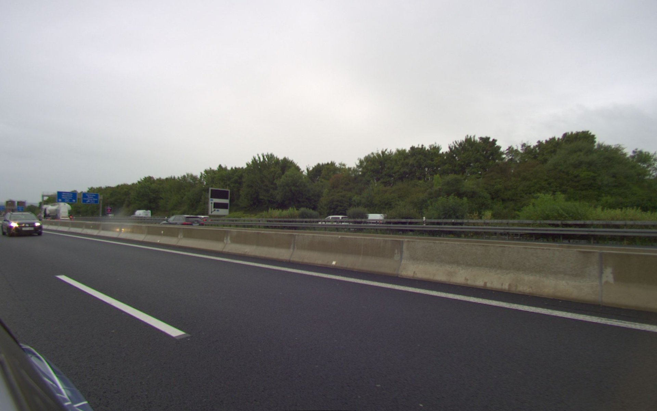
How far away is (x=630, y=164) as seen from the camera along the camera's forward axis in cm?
4060

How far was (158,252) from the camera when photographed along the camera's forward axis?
12.4 meters

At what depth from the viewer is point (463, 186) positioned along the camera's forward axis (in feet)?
140

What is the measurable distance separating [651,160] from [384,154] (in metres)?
35.5

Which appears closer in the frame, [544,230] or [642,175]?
[544,230]

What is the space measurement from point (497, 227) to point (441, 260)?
15742 mm

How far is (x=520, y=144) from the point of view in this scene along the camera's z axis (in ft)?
164

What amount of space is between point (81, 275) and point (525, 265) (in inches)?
375

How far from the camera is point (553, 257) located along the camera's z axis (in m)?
5.78

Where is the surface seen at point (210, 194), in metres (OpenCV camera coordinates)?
(-24.26, -2.10, 73.21)

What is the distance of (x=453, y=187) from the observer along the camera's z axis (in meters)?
43.3

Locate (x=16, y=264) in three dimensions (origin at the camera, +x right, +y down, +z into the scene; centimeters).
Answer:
(-910, 173, 1012)

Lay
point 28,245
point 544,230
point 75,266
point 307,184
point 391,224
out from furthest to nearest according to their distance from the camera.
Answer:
point 307,184
point 391,224
point 544,230
point 28,245
point 75,266

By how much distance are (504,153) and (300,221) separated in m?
36.3

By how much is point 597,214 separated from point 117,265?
74.5 feet

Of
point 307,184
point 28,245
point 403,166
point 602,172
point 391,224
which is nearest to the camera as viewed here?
point 28,245

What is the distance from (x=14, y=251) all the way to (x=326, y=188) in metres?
51.8

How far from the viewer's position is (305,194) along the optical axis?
198ft

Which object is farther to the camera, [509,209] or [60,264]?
[509,209]

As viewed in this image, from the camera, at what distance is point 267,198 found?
7280 cm

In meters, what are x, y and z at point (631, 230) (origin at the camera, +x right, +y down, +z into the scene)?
(15.01, 1.25, 16.62)

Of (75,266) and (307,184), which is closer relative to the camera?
(75,266)

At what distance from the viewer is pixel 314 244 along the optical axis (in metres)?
9.44
